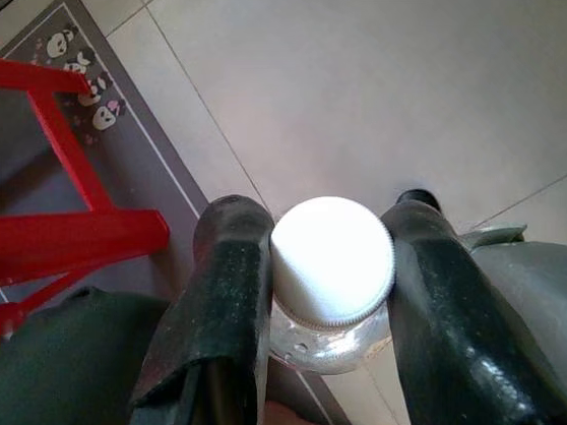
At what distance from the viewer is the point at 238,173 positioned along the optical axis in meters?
0.678

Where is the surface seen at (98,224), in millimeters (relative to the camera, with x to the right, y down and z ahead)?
(-265, 16, 604)

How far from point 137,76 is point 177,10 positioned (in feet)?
0.416

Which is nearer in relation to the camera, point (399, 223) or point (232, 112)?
point (399, 223)

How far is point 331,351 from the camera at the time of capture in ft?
0.363

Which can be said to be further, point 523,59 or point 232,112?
point 232,112

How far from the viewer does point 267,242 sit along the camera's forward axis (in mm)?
84

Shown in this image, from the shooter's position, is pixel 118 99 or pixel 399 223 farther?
pixel 118 99

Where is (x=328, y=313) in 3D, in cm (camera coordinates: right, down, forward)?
(0.9, 1.9, 8.0)

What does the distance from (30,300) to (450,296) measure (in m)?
0.874

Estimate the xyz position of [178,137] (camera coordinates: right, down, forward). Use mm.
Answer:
(-175, -126, 697)

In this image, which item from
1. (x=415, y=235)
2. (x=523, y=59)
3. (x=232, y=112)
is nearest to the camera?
(x=415, y=235)

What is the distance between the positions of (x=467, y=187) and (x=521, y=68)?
0.183 m

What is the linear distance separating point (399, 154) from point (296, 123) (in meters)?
0.166

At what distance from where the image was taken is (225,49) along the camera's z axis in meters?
0.666

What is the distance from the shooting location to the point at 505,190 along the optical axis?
23.05 inches

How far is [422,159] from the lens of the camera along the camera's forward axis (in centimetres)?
60.4

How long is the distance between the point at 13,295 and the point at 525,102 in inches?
37.14

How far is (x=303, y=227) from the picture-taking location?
86mm

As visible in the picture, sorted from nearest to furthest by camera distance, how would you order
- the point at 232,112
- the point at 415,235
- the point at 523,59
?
the point at 415,235 < the point at 523,59 < the point at 232,112

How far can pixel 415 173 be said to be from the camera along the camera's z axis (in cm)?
60.8

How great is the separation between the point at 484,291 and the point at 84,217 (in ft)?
2.011

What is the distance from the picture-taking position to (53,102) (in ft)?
2.142
